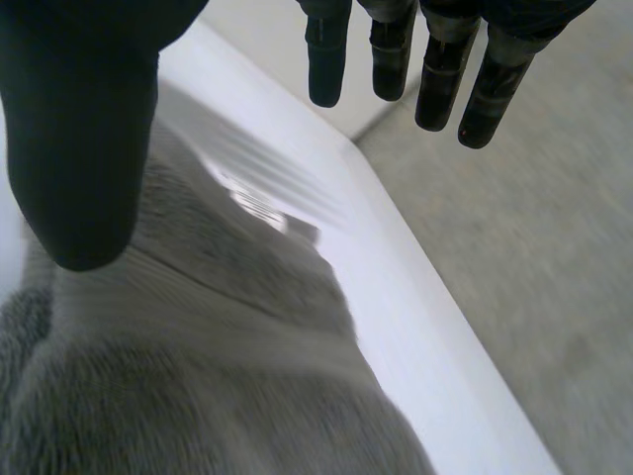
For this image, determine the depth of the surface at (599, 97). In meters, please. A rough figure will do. 0.60 m
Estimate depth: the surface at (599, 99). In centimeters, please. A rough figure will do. 60 cm
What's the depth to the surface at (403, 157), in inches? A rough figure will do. 32 in
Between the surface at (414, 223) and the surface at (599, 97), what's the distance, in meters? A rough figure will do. 0.35 m
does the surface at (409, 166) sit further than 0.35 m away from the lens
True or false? true
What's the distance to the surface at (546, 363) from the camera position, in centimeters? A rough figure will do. 54 cm
